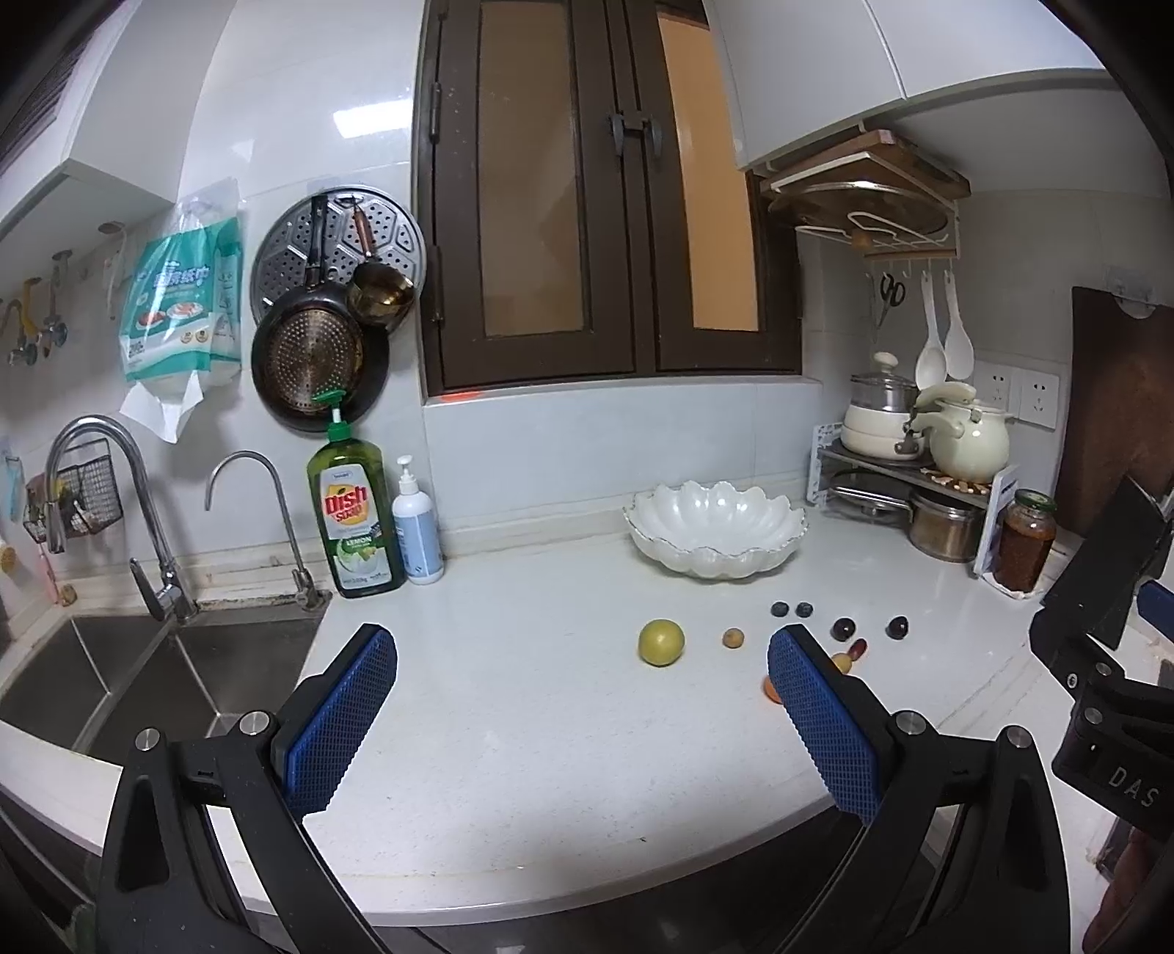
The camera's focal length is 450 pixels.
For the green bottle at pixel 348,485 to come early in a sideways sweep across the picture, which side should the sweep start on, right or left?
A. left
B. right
A.
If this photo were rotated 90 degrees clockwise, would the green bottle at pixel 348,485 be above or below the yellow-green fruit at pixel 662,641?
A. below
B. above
B.
